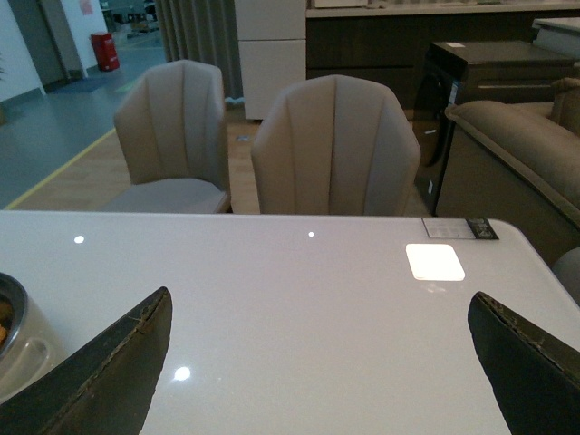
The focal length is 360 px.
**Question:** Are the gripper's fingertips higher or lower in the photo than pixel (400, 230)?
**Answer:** The gripper's fingertips are lower in the photo.

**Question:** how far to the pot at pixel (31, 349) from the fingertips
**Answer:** Distance is 0.398 m.

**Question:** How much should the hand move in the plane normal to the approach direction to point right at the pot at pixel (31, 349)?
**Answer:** Move 0.275 m to the left and 0.228 m down.

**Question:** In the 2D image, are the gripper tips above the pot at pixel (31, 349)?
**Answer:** Yes.

